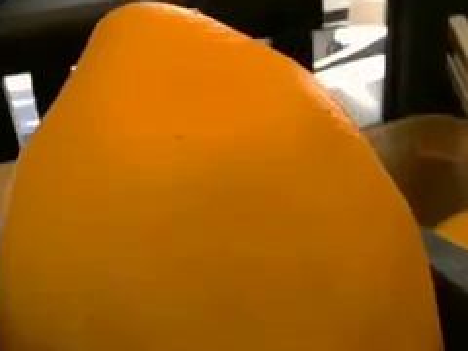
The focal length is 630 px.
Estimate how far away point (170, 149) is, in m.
0.071
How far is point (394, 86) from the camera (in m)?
0.300
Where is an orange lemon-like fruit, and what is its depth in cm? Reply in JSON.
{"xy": [215, 322], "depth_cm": 6.5}
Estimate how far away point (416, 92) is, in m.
0.294
